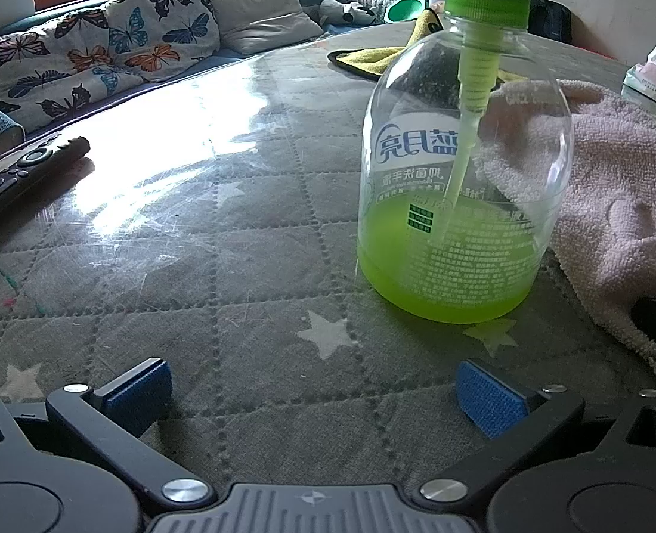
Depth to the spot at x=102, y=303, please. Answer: It's about 176 mm away.
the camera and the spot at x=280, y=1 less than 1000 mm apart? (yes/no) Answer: No
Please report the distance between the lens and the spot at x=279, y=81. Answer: 411 mm.
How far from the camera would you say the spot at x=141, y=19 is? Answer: Roughly 1430 mm.
